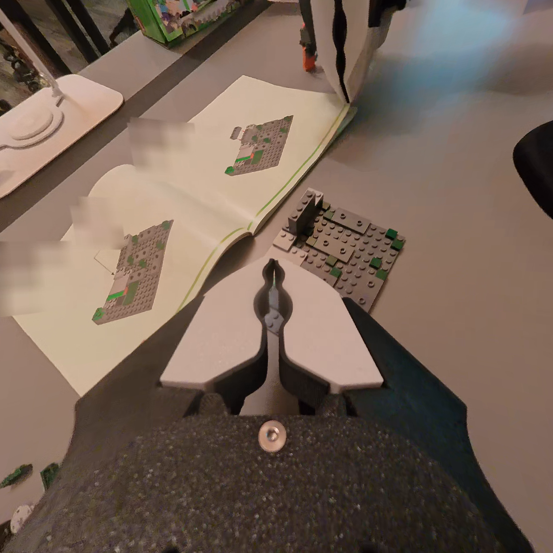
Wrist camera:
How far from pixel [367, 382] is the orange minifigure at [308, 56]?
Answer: Around 39.2 cm
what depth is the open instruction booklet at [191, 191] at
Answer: Around 25.0 cm
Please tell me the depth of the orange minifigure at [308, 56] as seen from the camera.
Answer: Around 30.0 cm
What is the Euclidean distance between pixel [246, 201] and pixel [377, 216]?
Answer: Around 12.8 cm
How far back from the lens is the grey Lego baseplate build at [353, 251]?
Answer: Around 19.8 cm
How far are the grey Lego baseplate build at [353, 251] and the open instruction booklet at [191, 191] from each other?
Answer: Around 18.0 cm
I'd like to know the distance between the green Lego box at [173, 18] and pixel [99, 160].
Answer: Around 27.2 cm
